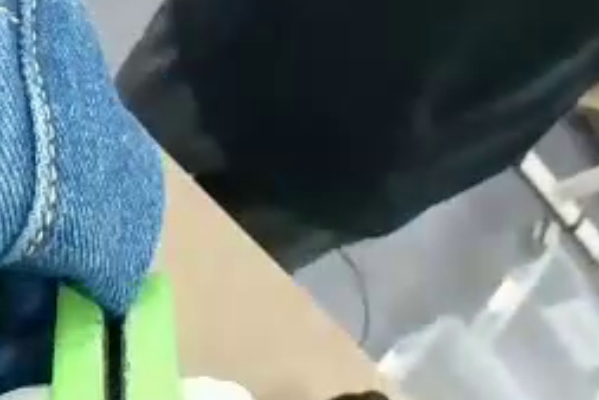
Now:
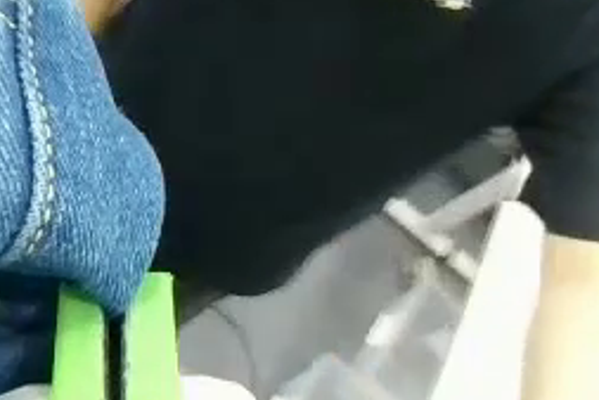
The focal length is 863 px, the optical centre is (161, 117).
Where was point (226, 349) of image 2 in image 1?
[344, 295]
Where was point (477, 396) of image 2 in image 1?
out of view
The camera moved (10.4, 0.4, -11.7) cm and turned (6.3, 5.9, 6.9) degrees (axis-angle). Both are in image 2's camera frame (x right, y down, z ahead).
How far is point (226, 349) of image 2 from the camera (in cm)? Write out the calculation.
Match in image 1: (344, 295)
Lens distortion: small
Corrected for the turn = (344, 295) rotated by (-6.3, -5.9, -6.9) degrees = (283, 374)
Disparity in x = 283 - 226 = 57 px
Pixels from centre = 283 - 161 = 122 px
Depth = (focal length * move right - pixels from centre * move ahead) / disparity = (863 * 10.4 - 122 * (-11.7)) / 57 = (8975.2 - (-1427.4)) / 57 = 10402.6 / 57 = 182.5 cm
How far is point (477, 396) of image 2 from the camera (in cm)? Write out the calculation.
Match in image 1: out of view, so can't triangulate
Depth by eye ≈ 96.2 cm
